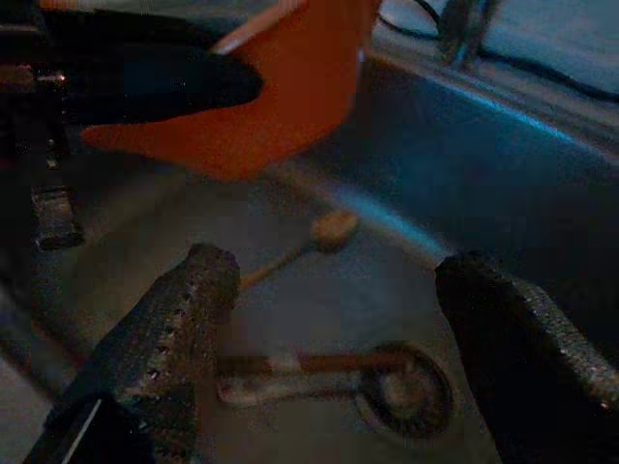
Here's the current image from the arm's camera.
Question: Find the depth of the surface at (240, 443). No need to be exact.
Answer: 29 centimetres

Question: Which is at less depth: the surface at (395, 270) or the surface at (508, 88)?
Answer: The surface at (508, 88)

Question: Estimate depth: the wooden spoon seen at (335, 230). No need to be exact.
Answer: 43 centimetres

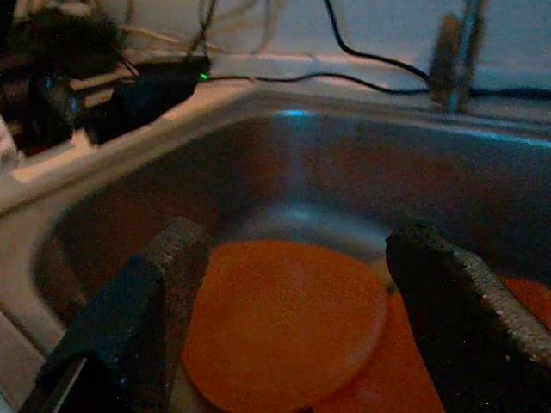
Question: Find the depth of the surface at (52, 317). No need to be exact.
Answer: 19 centimetres

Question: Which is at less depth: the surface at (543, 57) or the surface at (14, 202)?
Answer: The surface at (14, 202)

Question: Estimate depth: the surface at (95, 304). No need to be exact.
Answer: 6 centimetres

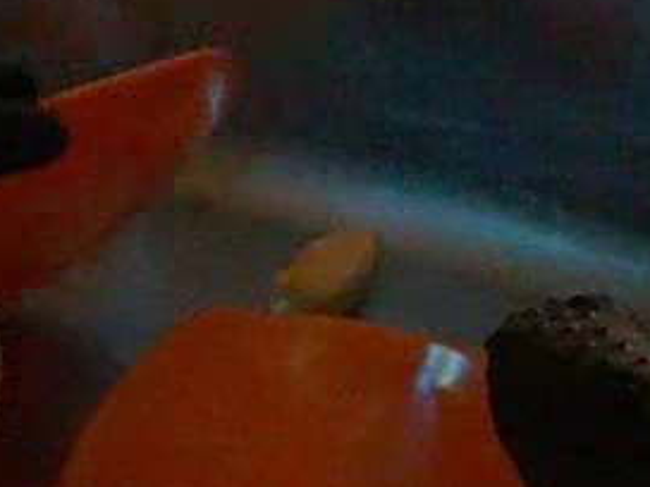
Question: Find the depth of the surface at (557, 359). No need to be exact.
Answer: 9 centimetres

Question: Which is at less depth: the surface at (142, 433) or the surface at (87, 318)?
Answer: The surface at (142, 433)

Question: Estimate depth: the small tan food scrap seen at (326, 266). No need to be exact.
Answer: 46 centimetres

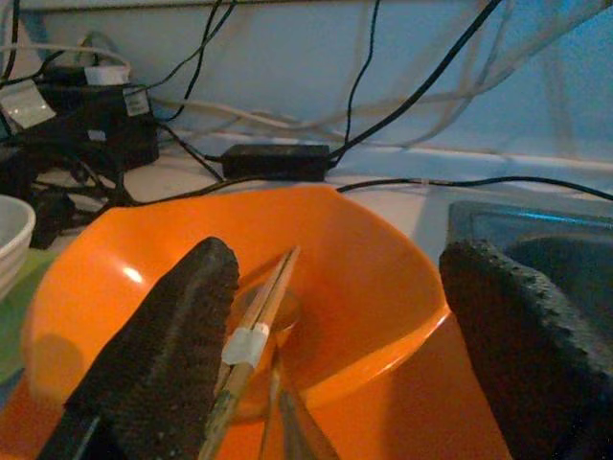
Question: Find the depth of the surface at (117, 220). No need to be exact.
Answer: 25 centimetres

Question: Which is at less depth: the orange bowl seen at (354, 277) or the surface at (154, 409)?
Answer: The surface at (154, 409)

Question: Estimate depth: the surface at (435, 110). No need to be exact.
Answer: 44 centimetres

